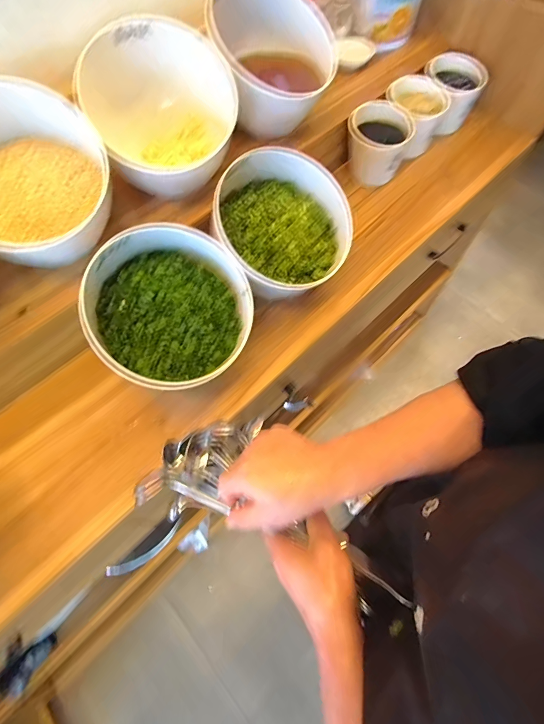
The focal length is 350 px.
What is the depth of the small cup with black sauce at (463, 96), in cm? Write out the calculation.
Edge pixels: (450, 51), (450, 135)
Actual size ≈ 18.1 cm
Apparent size = 135 - 51 = 84 px
Depth = focal length × actual size / apparent size = 350 × 18.1 / 84 = 75.4 cm
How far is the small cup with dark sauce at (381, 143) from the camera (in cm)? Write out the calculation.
Edge pixels: (379, 99), (379, 186)
Actual size ≈ 17.5 cm
Apparent size = 186 - 99 = 87 px
Depth = focal length × actual size / apparent size = 350 × 17.5 / 87 = 70.4 cm
